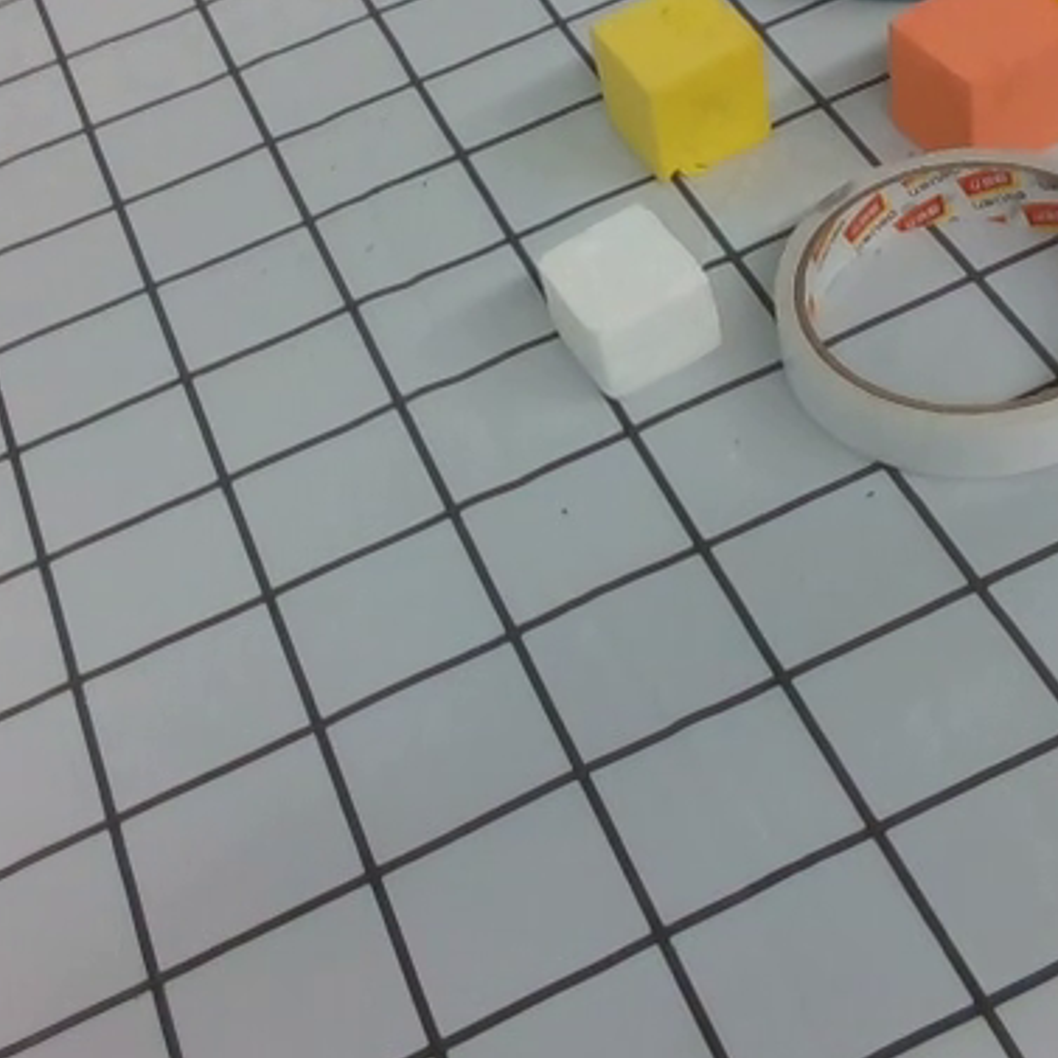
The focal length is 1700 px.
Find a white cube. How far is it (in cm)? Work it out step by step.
Location: (630, 296)
Edges: (591, 229), (670, 372)
Size in the image = √((670 - 591)² + (372 - 229)²) = 163 px
Actual size ≈ 4.1 cm
Depth = focal length × actual size / size in the image = 1700 × 4.1 / 163 = 42.8 cm
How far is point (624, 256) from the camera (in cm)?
42.1
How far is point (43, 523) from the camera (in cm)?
43.3
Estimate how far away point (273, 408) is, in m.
0.446
